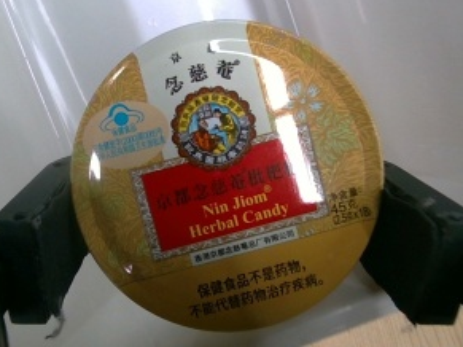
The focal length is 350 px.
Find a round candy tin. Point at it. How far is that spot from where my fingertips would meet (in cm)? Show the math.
Where the fingertips would meet: at (216, 175), depth ~ 11.2 cm
Round candy tin: at (228, 167), depth ~ 7.1 cm
Forward = object depth - fingertip depth = 7.1 - 11.2 = -4.1 cm
Right of the fingertips ~ -0.1 cm
Down from the fingertips ~ -0.4 cm
Straight-line distance = sqrt(forward**2 + right**2 + down**2) = sqrt((-4.1)**2 + (-0.1)**2 + (-0.4)**2) = 4.1 cm
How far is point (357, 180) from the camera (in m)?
0.072
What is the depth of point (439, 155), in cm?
20.6
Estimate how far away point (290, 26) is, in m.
0.195
